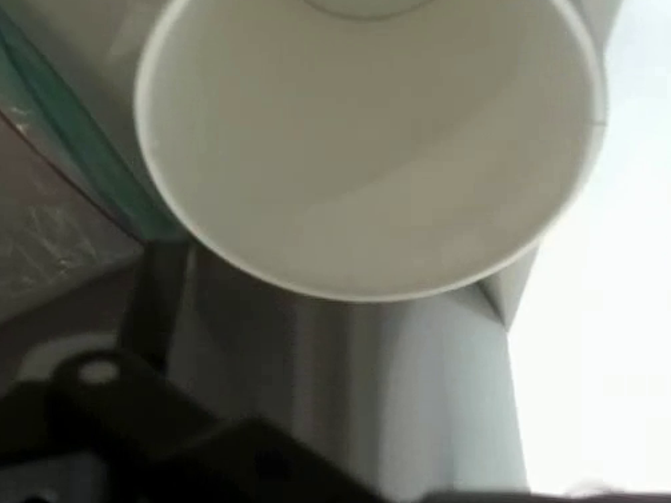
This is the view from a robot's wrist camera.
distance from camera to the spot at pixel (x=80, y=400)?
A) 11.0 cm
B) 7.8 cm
A
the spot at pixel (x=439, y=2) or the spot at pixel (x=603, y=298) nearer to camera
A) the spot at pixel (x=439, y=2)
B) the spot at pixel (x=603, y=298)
A
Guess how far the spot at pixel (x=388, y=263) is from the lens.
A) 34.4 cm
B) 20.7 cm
B
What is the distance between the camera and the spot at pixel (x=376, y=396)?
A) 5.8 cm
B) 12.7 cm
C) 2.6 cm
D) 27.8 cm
D
